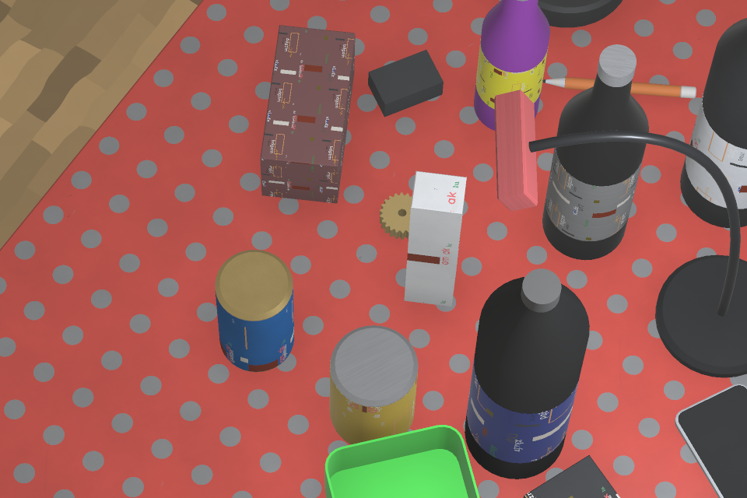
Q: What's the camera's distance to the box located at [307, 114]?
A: About 7.7 feet
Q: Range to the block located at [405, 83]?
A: About 8.0 feet
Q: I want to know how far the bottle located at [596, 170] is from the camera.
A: About 7.3 feet
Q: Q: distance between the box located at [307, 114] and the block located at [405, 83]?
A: About 0.4 feet
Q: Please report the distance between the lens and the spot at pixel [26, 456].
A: About 7.5 feet
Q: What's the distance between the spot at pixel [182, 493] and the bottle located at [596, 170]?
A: About 1.5 feet
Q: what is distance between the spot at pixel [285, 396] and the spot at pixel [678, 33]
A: About 1.7 feet
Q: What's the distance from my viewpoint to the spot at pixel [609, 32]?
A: About 8.1 feet
